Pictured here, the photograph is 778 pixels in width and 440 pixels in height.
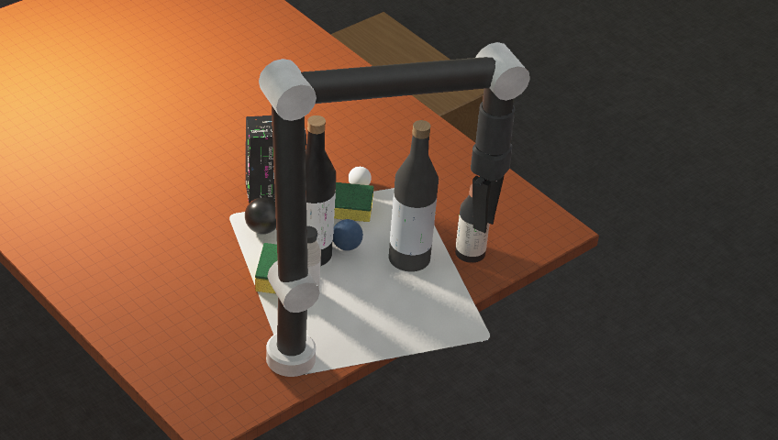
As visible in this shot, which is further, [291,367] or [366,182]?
[366,182]

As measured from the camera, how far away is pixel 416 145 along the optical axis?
2.937m

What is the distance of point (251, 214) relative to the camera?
122.28 inches

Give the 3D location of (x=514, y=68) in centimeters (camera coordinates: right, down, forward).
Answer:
(19.2, -23.3, 265.2)

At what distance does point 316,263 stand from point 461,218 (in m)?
0.286

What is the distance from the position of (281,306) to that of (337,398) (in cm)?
135.4

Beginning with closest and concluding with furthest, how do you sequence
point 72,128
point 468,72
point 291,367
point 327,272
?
point 468,72 → point 291,367 → point 327,272 → point 72,128

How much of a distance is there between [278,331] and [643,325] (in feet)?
5.728

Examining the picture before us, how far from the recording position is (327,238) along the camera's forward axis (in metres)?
3.060

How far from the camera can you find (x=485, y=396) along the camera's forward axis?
13.659ft

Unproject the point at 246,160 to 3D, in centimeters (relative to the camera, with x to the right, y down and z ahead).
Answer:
(-26.4, -10.9, 320.1)

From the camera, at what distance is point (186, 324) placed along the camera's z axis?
2960 mm

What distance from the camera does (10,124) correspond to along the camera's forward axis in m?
3.345

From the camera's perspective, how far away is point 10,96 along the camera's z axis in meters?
3.411

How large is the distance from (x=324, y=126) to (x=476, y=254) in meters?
0.396

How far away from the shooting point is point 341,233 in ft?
10.136

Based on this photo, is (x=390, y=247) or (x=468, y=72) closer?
(x=468, y=72)
